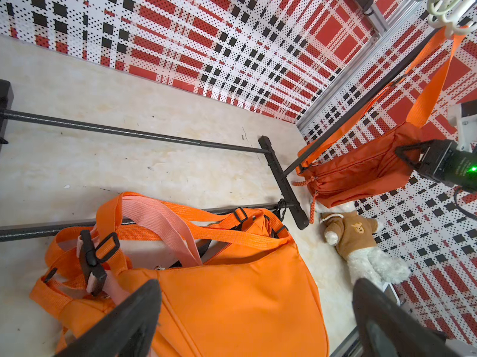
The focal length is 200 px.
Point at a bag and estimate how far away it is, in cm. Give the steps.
Pixel: (242, 305)
Edge pixels: (48, 269), (315, 283)
Size in pixels = √((315 − 48)² + (283 − 269)²) = 267 px
True size ≈ 37.7 cm
Distance from the camera = focal length × true size / size in pixels = 200 × 37.7 / 267 = 28.2 cm
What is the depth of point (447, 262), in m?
0.59
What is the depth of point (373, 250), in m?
0.58
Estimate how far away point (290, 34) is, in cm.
62.3
